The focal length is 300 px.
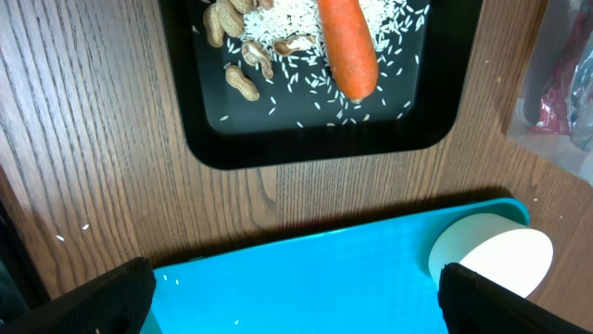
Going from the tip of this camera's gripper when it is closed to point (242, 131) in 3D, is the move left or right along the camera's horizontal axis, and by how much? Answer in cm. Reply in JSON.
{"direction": "left", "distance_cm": 4.1}

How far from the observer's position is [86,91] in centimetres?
19.8

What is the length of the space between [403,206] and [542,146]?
13.2 cm

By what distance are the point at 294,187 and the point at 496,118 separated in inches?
7.62

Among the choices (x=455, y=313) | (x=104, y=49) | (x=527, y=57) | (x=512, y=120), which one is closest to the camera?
(x=455, y=313)

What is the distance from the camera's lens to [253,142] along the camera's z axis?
0.744 ft

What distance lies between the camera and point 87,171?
0.726 ft

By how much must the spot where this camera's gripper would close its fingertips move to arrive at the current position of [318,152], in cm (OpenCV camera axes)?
(1.6, -4.5, 12.1)

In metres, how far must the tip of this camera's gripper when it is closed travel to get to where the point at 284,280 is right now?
0.23

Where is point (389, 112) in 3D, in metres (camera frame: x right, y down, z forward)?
(0.074, -0.045, 0.243)

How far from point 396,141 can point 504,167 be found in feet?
0.49

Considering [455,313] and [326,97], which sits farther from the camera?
[326,97]

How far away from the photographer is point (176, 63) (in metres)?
0.17

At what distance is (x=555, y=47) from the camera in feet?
0.76

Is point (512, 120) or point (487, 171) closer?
point (512, 120)

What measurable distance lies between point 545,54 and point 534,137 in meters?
0.07

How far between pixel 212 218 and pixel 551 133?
303 millimetres

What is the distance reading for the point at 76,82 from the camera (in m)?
0.19

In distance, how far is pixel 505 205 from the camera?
0.993 ft

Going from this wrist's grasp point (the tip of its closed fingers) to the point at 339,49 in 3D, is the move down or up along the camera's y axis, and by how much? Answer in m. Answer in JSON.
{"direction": "up", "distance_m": 0.109}

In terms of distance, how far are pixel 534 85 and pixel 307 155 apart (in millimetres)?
205

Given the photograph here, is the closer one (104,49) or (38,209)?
(104,49)

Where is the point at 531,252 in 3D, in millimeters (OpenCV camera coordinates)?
(228, 83, 291)

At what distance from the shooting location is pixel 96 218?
0.24 m

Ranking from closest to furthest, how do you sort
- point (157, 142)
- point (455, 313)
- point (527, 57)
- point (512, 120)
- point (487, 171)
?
1. point (455, 313)
2. point (157, 142)
3. point (527, 57)
4. point (512, 120)
5. point (487, 171)

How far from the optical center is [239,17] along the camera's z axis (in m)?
0.19

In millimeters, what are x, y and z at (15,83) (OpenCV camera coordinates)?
(-178, -54, 188)
